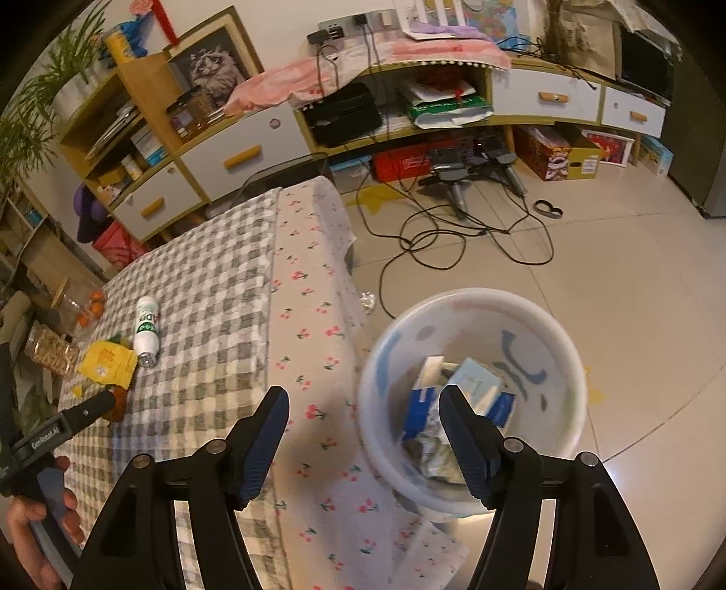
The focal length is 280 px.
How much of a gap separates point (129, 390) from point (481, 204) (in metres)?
0.904

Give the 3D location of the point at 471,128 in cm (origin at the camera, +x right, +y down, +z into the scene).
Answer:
(34.4, -61.6, 69.9)

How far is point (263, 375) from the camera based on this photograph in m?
0.236

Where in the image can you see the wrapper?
(108, 361)

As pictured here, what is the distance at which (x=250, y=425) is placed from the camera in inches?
3.30

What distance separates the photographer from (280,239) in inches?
13.26

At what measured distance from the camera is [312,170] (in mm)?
608

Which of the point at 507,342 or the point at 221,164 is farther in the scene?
the point at 221,164

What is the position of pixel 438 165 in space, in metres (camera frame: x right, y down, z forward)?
(0.201, -0.420, 0.663)

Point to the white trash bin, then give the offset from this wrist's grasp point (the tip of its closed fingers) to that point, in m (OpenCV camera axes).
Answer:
(472,313), offset (0.101, -0.042, 0.123)

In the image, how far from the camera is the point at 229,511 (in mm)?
50

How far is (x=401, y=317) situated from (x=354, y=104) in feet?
2.222

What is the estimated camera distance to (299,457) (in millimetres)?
196

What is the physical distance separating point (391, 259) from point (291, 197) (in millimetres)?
350

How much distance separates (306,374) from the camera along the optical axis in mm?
233

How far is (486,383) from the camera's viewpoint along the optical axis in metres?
0.262

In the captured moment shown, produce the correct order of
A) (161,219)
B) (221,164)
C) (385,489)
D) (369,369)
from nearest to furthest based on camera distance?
(385,489) < (369,369) < (221,164) < (161,219)

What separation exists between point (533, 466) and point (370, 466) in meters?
0.152

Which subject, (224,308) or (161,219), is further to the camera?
(161,219)
